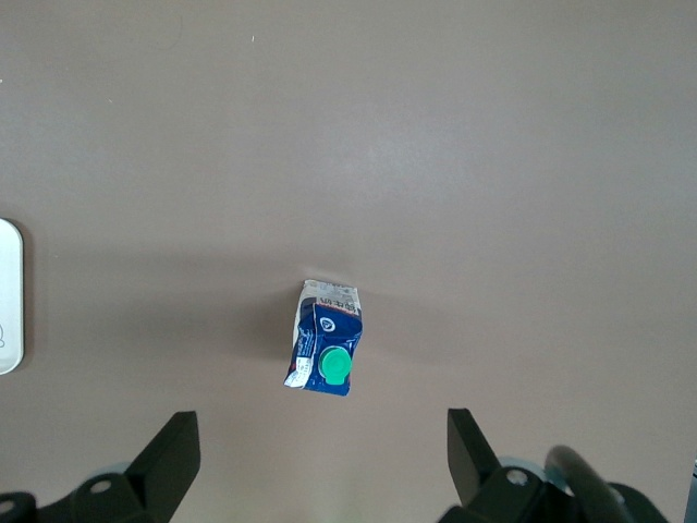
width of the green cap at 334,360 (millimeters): 31
